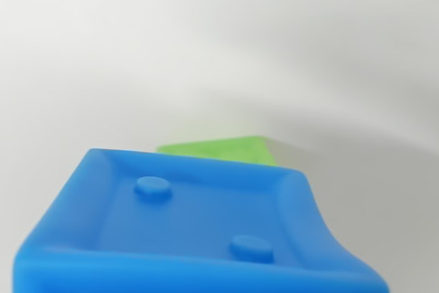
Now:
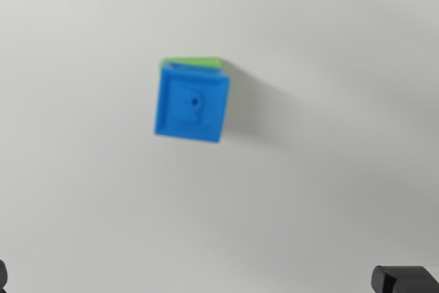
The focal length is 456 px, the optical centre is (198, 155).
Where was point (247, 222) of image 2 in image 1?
out of view
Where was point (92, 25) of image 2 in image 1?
[6, 97]
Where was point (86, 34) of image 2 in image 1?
out of view
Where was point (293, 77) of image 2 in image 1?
[412, 158]
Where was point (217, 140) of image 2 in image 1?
out of view
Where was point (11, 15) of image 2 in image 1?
out of view
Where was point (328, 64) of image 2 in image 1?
out of view
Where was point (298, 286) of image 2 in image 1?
out of view
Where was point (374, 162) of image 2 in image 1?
out of view
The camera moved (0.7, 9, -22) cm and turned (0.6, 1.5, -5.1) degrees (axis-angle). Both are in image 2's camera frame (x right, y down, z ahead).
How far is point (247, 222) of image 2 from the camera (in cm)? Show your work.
Match in image 1: out of view, so can't triangulate
Estimated depth ~ 49.1 cm
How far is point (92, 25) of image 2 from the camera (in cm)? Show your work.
Match in image 1: (6, 97)
Lens distortion: small
Without the rotation = (6, 97) rotated by (-0.6, -1.5, 5.1) degrees = (-2, 84)
Shift in x = -2 - 92 = -94 px
Pixels from centre = -2 - 198 = -200 px
Depth = (focal length * move right - pixels from centre * move ahead) / shift = (456 * 0.7 - (-200) * (-22)) / (-94) = (319.2 - 4400) / (-94) = -4080.8 / (-94) = 43.4 cm
